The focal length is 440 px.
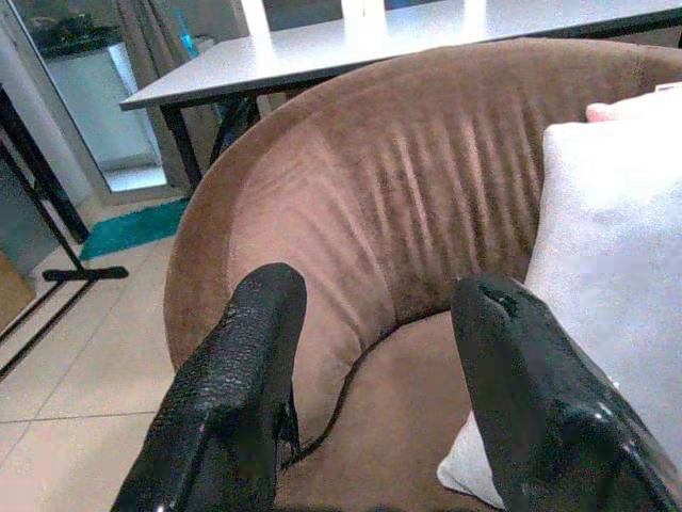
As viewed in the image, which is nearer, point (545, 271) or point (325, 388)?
point (545, 271)

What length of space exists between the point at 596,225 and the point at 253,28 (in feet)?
4.168

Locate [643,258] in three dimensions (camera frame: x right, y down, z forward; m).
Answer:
(0.246, 0.003, 0.361)

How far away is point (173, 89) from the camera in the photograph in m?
0.861

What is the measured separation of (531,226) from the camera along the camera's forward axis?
2.175ft

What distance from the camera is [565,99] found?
24.76 inches

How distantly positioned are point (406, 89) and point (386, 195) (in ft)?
0.539

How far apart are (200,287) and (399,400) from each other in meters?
0.301

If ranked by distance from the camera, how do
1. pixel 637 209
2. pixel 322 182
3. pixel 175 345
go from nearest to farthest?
pixel 637 209, pixel 175 345, pixel 322 182

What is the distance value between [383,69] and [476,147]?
18.9 centimetres

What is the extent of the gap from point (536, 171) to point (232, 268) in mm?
461

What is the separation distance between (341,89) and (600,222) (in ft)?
1.362

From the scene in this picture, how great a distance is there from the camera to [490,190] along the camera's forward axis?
65.2 cm

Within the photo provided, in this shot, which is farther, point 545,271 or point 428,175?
point 428,175

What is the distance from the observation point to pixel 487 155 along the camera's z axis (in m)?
0.645

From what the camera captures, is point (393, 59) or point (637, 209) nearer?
point (637, 209)

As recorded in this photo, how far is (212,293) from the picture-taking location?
1.539 feet

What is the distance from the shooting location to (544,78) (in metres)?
0.636

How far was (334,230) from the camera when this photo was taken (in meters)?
0.595

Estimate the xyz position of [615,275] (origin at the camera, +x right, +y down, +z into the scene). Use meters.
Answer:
(0.229, 0.018, 0.371)

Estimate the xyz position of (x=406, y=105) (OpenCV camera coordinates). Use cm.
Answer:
(8.6, -22.1, 63.9)

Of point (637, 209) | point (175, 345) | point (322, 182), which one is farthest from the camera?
point (322, 182)

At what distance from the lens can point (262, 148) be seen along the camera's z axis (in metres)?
0.587
